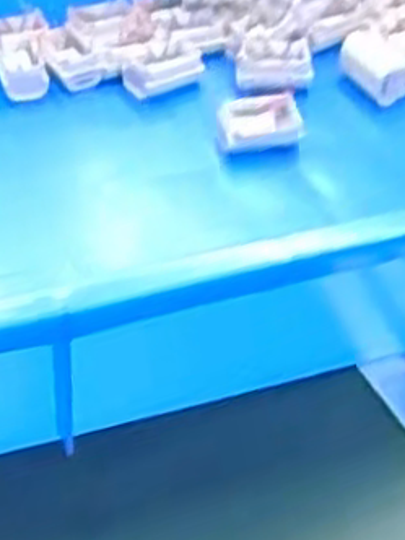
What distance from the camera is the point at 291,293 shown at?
1.101 feet

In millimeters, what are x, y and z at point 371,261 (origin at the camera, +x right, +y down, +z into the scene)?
(53, -2, 340)

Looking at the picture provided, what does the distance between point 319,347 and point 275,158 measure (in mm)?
133

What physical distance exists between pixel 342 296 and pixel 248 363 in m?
0.04

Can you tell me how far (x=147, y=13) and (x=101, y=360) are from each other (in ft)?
0.89

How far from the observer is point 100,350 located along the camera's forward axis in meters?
0.32

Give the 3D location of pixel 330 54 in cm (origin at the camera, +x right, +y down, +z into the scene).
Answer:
(6.2, -10.4, 54.4)

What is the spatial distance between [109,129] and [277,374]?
0.17 m

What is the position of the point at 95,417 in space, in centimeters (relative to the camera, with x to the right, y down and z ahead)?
(-3.6, 4.9, 35.1)

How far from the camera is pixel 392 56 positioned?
1.750 feet

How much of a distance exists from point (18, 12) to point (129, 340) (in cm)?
28.2

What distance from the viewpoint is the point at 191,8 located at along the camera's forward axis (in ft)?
1.79

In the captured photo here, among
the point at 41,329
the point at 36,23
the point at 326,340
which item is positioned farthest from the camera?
the point at 36,23

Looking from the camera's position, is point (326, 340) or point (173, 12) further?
point (173, 12)

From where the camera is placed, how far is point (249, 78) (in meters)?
0.52

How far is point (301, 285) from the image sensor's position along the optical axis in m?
0.34

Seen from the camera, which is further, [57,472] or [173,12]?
[173,12]

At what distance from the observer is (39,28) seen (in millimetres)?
532

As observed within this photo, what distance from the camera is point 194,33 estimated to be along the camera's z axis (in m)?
0.54

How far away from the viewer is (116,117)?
1.626 feet

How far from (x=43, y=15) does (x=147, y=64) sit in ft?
0.24

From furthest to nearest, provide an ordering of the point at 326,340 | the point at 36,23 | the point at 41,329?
1. the point at 36,23
2. the point at 326,340
3. the point at 41,329
